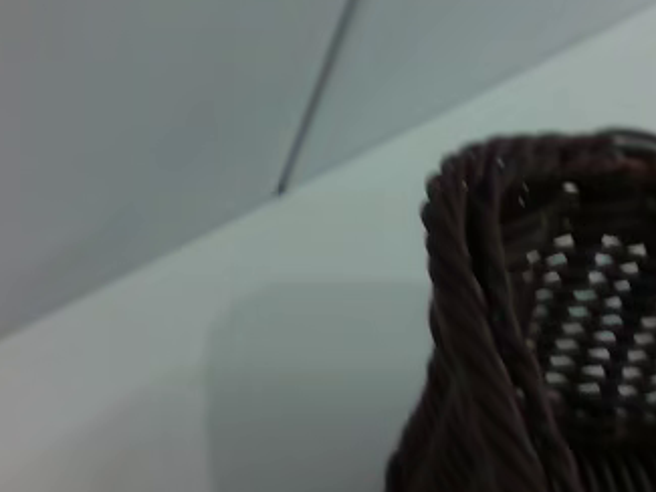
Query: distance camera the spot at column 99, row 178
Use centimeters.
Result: 37.2
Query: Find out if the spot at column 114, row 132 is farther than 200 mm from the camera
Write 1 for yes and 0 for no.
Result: 1
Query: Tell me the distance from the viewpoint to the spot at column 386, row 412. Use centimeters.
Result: 42.8
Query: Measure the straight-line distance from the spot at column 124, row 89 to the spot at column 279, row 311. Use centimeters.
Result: 12.7
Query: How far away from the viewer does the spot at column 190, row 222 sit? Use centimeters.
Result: 43.9
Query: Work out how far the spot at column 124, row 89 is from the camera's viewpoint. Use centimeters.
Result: 34.6
